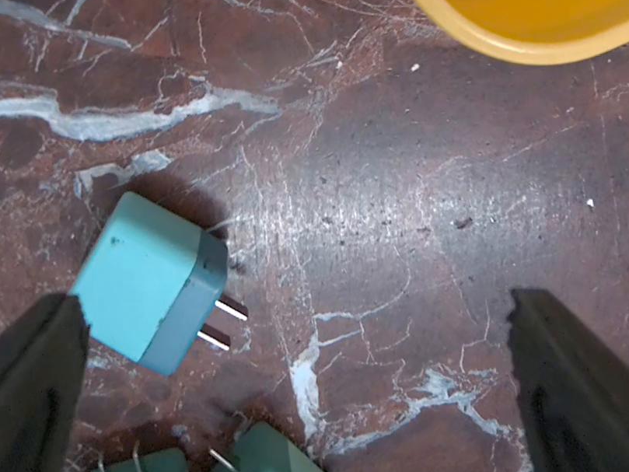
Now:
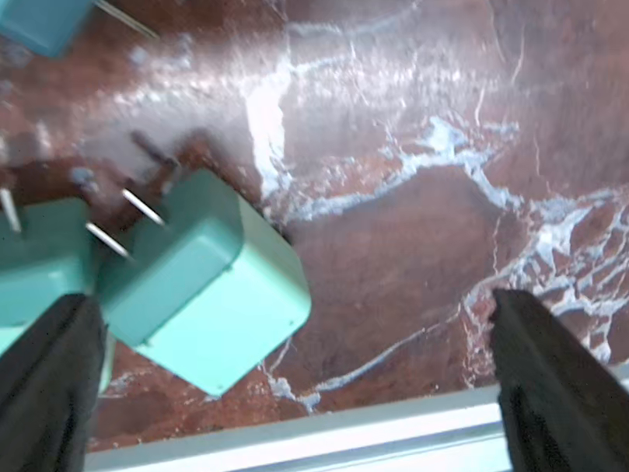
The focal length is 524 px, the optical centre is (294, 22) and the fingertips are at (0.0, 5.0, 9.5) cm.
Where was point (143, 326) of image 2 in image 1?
out of view
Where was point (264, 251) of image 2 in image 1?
out of view
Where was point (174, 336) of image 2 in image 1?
out of view
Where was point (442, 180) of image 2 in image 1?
[442, 417]
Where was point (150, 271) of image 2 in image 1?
out of view
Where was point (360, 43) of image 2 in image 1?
[366, 322]
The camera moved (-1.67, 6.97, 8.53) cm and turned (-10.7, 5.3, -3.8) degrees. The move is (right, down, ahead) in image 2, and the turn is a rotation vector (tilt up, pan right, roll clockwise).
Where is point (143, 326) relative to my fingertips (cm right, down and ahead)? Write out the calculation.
Same point in image 1: out of view, so can't triangulate
Estimated depth: about 13.4 cm
Right of the camera: about -3.9 cm
Down from the camera: about 7.3 cm
Offset = (right, down, depth) - fingertips = (-3.9, 7.3, 13.4) - (0.0, 5.0, 9.5) = (-3.9, 2.3, 3.9) cm
Between the fingers? no
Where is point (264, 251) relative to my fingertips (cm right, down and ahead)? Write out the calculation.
Same point in image 1: out of view, so can't triangulate
Estimated depth: about 14.3 cm
Right of the camera: about -0.8 cm
Down from the camera: about 5.8 cm
Offset = (right, down, depth) - fingertips = (-0.8, 5.8, 14.3) - (0.0, 5.0, 9.5) = (-0.8, 0.8, 4.8) cm
Between the fingers? no
